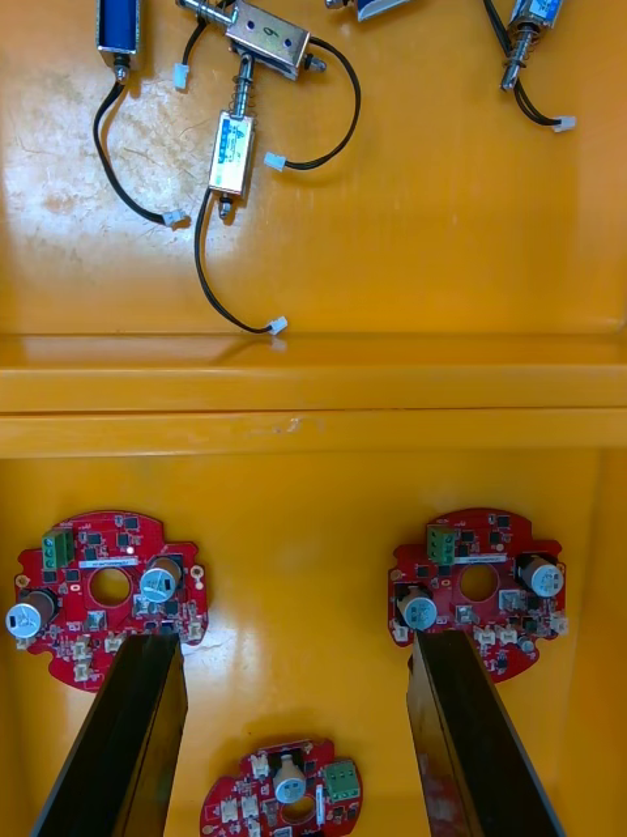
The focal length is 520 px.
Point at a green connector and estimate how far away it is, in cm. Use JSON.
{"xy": [342, 780], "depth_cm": 27.3}
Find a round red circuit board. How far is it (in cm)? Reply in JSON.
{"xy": [81, 641], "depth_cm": 24.8}
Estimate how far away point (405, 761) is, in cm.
28.7
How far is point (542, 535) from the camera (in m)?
0.260
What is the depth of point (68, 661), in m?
0.248
